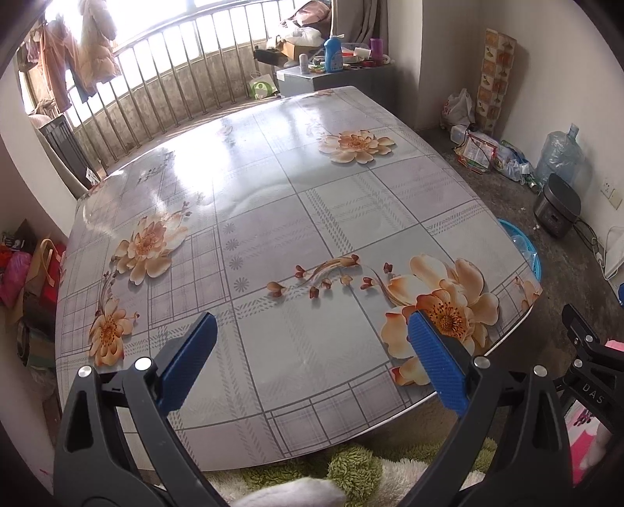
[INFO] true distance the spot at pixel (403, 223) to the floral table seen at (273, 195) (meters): 0.15
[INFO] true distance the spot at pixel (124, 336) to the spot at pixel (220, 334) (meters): 0.12
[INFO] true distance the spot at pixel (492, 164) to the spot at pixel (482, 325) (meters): 1.29
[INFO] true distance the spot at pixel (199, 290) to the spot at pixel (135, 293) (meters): 0.09
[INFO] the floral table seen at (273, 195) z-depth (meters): 0.27
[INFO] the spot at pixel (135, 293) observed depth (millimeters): 208
